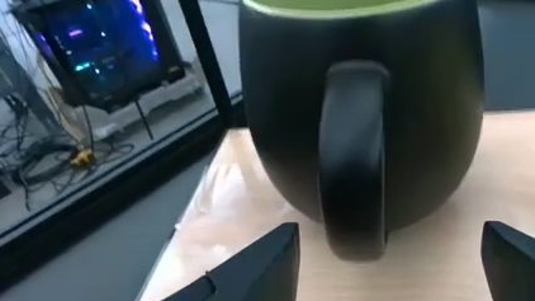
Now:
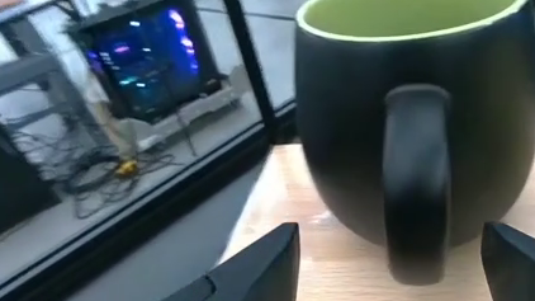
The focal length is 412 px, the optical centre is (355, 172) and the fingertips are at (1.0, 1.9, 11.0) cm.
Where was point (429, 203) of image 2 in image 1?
[364, 180]
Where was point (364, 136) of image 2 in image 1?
[306, 114]
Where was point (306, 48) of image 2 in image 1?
[248, 25]
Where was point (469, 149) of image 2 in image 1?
[410, 129]
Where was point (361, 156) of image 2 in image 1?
[304, 134]
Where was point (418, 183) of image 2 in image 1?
[354, 161]
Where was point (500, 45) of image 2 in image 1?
[440, 22]
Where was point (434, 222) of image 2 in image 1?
[370, 199]
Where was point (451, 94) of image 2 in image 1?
[391, 71]
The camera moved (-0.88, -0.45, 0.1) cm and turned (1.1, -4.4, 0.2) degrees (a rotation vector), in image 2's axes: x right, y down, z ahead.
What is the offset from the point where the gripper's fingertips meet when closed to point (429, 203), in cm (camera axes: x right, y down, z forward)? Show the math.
Same point in image 1: (364, 180)
Lens distortion: small
With the camera's turn undone = (364, 180) rotated by (-1.1, 4.4, -0.2) degrees = (396, 188)
Disparity in x = 396 - 429 = -33 px
Pixels from centre = 396 - 355 = 41 px
Depth = (focal length * move right - pixels from centre * move ahead) / disparity = (412 * (-0.88) - 41 * 0.1) / (-33) = (-362.56 - 4.1) / (-33) = -366.66 / (-33) = 11.1 cm
Right of the camera = (x - centre x) * depth / focal length = (429 - 355) * 11.1 / 412 = 2.0 cm
Down from the camera = (y - centre y) * depth / focal length = (203 - 172) * 11.1 / 412 = 0.8 cm
From the fingertips = (right, down, depth) - fingertips = (2.0, 0.8, 11.1) - (1.0, 1.9, 11.0) = (1.0, -1.1, 0.1) cm
Between the fingers? maybe
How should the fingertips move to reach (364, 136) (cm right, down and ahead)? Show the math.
Same point in image 1: (306, 114)
Lens distortion: small
With the camera's turn undone = (306, 114) rotated by (-1.1, 4.4, -0.2) degrees = (338, 122)
Disparity in x = 338 - 364 = -26 px
Pixels from centre = 338 - 355 = -17 px
Depth = (focal length * move right - pixels from centre * move ahead) / disparity = (412 * (-0.88) - (-17) * 0.1) / (-26) = (-362.56 - (-1.7)) / (-26) = -360.86 / (-26) = 13.9 cm
Right of the camera = (x - centre x) * depth / focal length = (364 - 355) * 13.9 / 412 = 0.3 cm
Down from the camera = (y - centre y) * depth / focal length = (136 - 172) * 13.9 / 412 = -1.2 cm
From the fingertips = (right, down, depth) - fingertips = (0.3, -1.2, 13.9) - (1.0, 1.9, 11.0) = (-0.7, -3.1, 2.9) cm
Between the fingers? no
